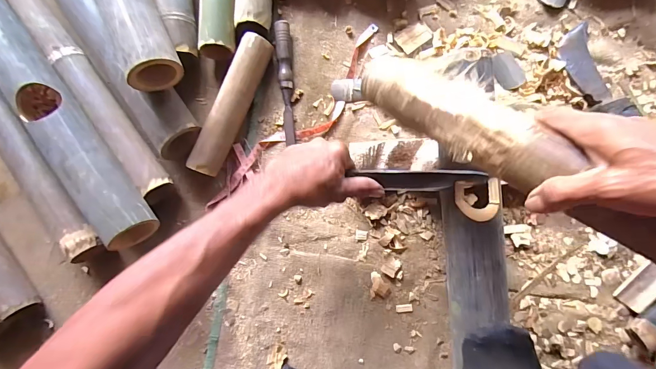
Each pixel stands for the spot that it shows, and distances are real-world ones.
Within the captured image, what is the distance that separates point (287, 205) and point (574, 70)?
47.9cm

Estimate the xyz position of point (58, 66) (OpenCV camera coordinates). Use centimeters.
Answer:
(-40.6, -17.8, 52.1)

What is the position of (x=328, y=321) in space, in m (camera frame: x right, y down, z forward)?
(0.000, 0.212, 0.537)

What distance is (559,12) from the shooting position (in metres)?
0.531

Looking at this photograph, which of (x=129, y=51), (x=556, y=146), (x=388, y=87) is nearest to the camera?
(x=556, y=146)

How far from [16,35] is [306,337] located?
60.7cm

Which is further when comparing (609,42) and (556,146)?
(609,42)

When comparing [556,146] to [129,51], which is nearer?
[556,146]

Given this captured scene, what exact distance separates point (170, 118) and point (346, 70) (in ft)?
0.913

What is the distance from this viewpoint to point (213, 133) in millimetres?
525

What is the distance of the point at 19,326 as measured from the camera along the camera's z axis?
1.887 feet

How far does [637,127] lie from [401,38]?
369 mm

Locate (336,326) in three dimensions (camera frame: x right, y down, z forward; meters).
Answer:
(0.012, 0.220, 0.535)

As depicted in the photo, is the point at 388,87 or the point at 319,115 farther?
the point at 319,115

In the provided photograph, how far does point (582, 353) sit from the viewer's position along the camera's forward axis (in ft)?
1.599

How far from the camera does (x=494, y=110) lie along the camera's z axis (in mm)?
338

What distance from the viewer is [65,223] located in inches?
20.53

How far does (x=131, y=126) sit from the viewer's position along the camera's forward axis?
1.795ft

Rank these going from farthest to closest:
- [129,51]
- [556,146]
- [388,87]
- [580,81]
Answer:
[580,81] → [129,51] → [388,87] → [556,146]

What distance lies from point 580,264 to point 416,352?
0.270m

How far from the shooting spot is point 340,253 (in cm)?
54.2

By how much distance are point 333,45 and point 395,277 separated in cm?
38.0

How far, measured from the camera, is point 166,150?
518 millimetres
